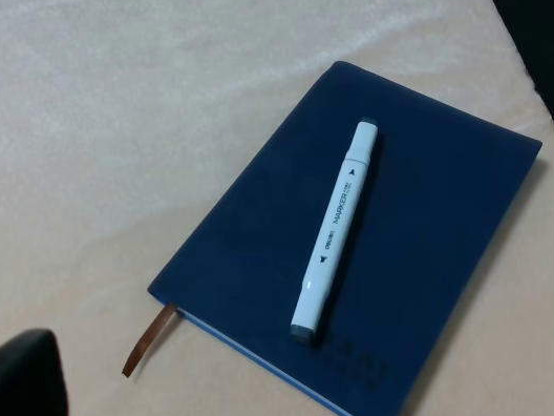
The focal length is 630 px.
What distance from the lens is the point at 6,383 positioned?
0.092 metres

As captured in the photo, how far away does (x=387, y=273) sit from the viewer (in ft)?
1.177

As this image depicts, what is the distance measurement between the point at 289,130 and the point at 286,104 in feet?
0.101

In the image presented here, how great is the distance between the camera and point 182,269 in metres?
0.367

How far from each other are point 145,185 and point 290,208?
0.096 m

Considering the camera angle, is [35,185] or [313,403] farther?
[35,185]

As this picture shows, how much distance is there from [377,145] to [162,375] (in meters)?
0.190

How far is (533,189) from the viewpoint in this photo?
39.4 cm

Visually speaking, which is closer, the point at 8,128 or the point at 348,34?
the point at 8,128

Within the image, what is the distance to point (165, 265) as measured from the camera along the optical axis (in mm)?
369

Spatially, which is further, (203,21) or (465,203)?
(203,21)

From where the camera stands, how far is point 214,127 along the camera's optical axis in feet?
1.411

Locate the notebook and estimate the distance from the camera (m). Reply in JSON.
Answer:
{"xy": [433, 229], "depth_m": 0.372}

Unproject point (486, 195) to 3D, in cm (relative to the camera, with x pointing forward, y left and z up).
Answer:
(38.2, -12.7, 0.7)

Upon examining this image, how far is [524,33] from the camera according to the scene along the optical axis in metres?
0.459

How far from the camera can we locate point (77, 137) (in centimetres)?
43.1

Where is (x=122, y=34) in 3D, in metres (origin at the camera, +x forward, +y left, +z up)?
(0.479, 0.114, 0.128)

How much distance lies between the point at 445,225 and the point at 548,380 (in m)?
0.270
